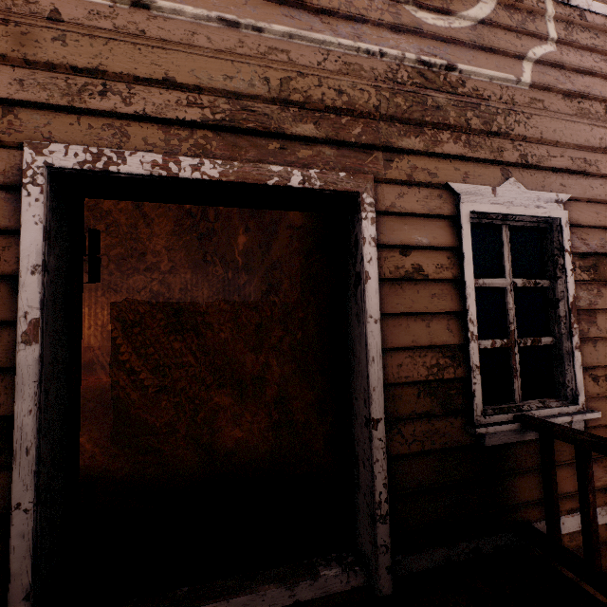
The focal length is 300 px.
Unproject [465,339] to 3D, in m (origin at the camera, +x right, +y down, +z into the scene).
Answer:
(1.06, 0.23, 1.99)

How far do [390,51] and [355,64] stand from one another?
28cm

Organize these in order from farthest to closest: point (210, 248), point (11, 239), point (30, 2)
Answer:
point (210, 248) → point (30, 2) → point (11, 239)

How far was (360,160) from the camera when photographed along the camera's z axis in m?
1.91

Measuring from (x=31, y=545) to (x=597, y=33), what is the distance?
503 cm

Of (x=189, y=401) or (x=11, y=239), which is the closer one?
(x=11, y=239)

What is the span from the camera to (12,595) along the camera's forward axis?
1242 mm

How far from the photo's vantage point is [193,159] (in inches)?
60.9

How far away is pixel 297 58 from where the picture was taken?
1.87 meters

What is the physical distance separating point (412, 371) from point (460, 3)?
8.72ft

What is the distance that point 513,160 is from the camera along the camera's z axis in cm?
220

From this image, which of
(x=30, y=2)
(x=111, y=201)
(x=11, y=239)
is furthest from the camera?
(x=111, y=201)

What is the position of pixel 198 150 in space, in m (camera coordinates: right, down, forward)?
(-0.58, -0.84, 1.67)

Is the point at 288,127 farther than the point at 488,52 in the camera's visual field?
No

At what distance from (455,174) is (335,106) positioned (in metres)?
0.93

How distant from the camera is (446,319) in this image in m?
1.99

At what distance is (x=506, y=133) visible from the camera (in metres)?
2.21

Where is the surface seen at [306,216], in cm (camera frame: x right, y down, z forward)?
(4, -102, 358)

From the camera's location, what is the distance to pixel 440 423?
1917mm

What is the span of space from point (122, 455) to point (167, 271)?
1035 cm

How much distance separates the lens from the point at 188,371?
3814 mm

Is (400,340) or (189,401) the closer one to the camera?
(400,340)

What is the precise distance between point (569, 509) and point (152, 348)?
165 inches
